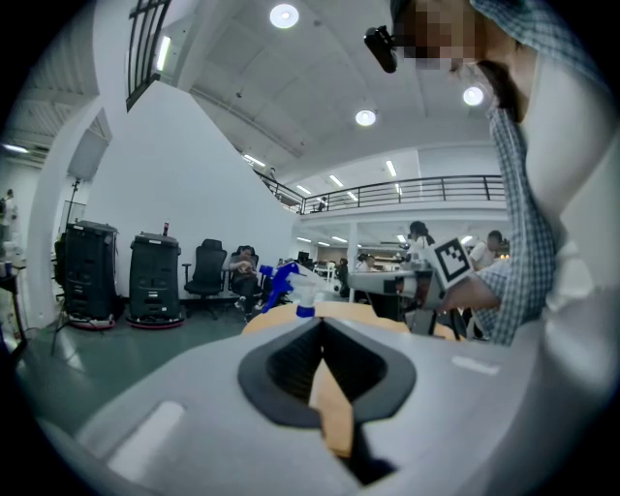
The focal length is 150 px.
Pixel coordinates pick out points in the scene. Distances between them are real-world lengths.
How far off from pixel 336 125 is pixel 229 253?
429.0 centimetres

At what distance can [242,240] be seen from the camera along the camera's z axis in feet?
7.639

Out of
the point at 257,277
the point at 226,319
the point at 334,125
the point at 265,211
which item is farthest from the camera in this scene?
the point at 334,125

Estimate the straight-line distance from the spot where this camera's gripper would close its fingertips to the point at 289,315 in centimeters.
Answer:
56.1

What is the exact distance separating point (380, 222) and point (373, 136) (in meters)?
2.452

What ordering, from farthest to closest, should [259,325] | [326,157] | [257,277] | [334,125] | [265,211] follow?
[326,157], [334,125], [265,211], [257,277], [259,325]

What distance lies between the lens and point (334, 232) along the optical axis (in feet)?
16.388

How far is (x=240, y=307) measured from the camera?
165.8cm

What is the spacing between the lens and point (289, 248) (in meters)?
3.144

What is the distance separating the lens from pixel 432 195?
9.206ft

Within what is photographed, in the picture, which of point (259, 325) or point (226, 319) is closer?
point (259, 325)

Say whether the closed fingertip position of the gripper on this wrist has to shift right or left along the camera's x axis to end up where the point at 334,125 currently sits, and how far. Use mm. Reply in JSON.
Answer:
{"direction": "right", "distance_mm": 589}

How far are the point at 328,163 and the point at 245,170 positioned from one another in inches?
111.30

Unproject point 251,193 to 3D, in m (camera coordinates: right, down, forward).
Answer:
(-1.096, -0.911, 2.372)

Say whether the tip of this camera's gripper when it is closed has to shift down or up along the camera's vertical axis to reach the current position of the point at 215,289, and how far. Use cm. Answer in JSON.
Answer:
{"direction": "down", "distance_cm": 51.7}

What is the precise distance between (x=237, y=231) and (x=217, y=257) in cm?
56.1

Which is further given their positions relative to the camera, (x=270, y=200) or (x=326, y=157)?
(x=326, y=157)

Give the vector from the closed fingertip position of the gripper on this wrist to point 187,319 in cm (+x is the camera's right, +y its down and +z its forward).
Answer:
(-154.0, 84.9, 122.0)

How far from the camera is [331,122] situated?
11.142 feet

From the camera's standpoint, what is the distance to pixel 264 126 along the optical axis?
362.0cm

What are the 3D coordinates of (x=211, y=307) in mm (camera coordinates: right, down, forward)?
(-1520, 935, 1818)

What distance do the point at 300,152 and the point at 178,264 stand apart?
16.082 ft

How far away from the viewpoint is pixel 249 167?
2.269 meters

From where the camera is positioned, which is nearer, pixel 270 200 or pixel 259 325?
pixel 259 325

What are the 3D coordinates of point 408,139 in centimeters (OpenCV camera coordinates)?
(239.8, -267.3, 284.7)

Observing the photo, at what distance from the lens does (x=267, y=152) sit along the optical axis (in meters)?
4.606

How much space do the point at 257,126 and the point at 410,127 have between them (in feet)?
13.982
